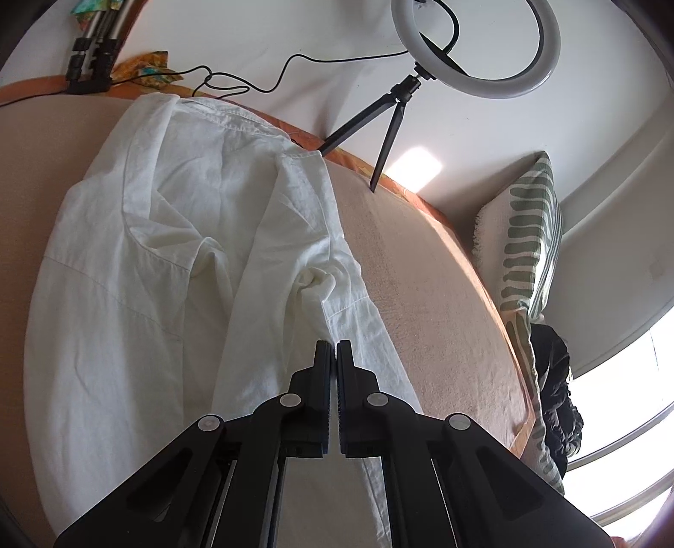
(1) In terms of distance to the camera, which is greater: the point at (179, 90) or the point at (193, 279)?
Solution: the point at (179, 90)
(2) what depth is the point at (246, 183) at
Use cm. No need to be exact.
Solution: approx. 22 centimetres
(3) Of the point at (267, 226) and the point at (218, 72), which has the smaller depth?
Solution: the point at (267, 226)
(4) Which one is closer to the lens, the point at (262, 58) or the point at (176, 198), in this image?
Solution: the point at (176, 198)
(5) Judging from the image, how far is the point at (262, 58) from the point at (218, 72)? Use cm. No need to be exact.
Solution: approx. 7 centimetres
